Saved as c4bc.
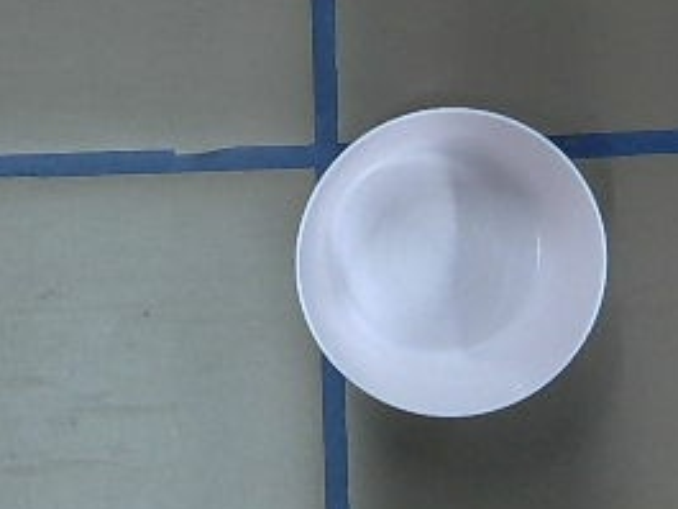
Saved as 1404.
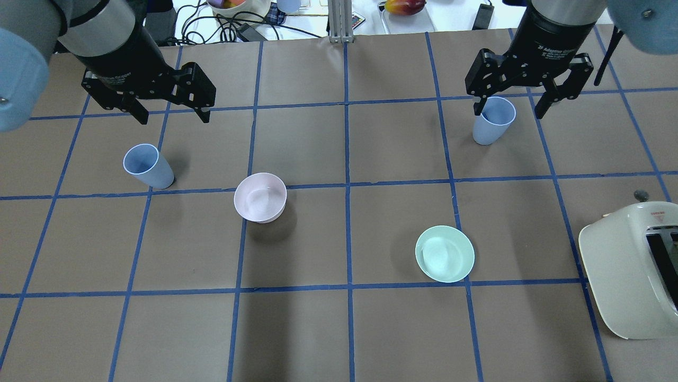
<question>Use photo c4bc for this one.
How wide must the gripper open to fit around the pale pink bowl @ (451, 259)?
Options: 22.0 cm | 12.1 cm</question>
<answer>12.1 cm</answer>
